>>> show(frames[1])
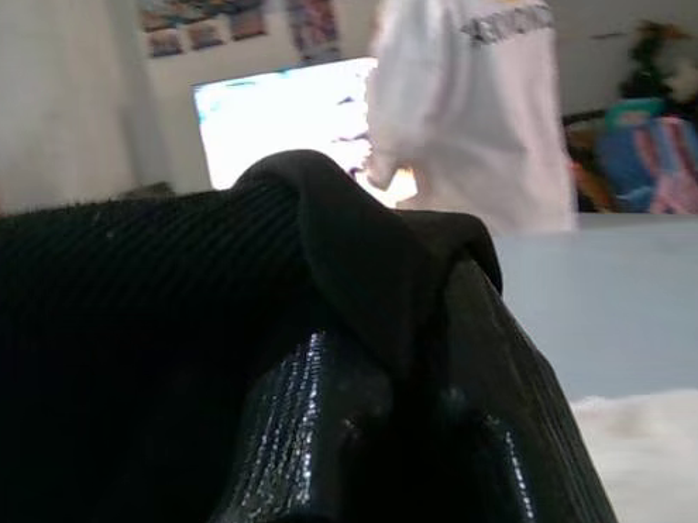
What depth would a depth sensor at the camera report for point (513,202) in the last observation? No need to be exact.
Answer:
1059 mm.
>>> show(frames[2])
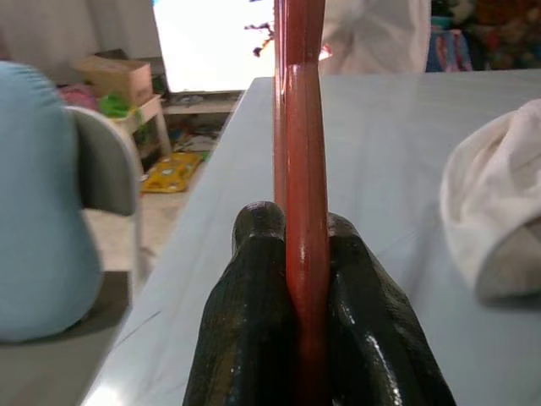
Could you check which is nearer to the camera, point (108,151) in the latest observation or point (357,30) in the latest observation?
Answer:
Point (108,151) in the latest observation.
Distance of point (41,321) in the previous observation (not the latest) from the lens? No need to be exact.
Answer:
69 mm.
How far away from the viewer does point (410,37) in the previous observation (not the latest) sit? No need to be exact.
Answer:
1016 mm.
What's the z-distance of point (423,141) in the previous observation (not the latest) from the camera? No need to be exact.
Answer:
1048 mm.
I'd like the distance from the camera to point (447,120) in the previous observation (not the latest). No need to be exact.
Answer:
1042 mm.
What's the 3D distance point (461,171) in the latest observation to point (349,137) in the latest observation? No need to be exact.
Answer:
213 mm.
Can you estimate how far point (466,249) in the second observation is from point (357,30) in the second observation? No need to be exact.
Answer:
939 mm.
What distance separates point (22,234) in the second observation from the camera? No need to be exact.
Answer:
572 mm.
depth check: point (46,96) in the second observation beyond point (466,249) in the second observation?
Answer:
Yes.
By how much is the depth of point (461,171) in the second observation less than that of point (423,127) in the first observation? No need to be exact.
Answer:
771 mm.
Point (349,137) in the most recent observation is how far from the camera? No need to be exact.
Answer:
462 mm.
